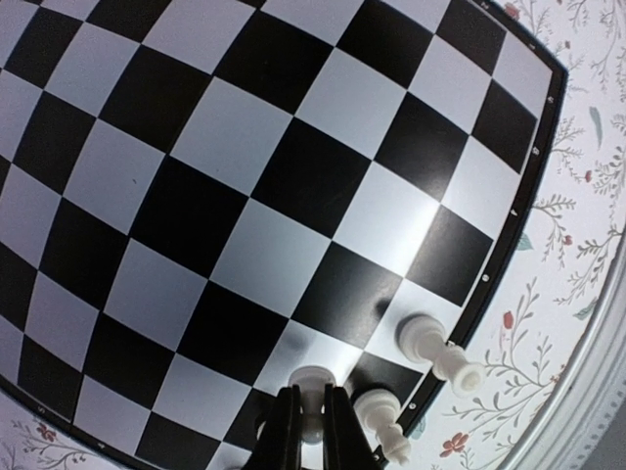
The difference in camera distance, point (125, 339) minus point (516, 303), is -4 centimetres.
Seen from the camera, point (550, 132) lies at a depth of 13 centimetres.
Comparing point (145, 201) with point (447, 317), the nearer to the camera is point (145, 201).
